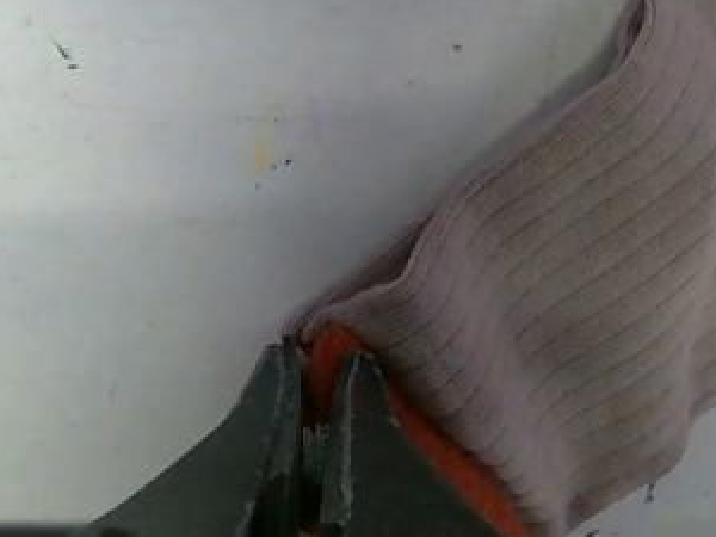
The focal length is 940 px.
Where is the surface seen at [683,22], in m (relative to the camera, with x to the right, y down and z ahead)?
(0.055, -0.041, 0.155)

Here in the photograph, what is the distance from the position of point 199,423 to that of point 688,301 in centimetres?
9.3

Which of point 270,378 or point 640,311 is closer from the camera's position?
point 270,378

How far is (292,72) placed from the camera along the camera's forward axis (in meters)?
0.140

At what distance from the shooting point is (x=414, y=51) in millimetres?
145

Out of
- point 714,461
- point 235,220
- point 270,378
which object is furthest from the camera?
point 714,461

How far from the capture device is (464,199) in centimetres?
15.5

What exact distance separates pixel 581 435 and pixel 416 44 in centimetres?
8.6

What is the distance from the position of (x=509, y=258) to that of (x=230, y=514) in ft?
0.306

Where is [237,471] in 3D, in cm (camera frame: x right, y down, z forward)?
(-1.2, 2.0, 9.5)

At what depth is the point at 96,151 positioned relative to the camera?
0.449 ft

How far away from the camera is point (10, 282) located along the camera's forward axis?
14.1 cm

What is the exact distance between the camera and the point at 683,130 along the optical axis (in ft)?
0.532

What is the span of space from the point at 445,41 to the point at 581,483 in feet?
0.318

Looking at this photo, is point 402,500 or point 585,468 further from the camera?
point 585,468

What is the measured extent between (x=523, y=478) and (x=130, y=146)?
0.098 meters

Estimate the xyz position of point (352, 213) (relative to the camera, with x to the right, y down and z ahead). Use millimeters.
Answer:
(-1, -9, 153)

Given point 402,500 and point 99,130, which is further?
point 99,130

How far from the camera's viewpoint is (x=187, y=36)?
0.134 meters

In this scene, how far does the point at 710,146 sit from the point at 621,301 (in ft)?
0.105

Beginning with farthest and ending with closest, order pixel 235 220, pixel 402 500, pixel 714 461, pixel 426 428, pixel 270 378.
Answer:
pixel 714 461 > pixel 426 428 > pixel 235 220 > pixel 270 378 > pixel 402 500

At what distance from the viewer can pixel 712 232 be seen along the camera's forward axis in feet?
0.560

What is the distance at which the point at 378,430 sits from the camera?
4.19 inches
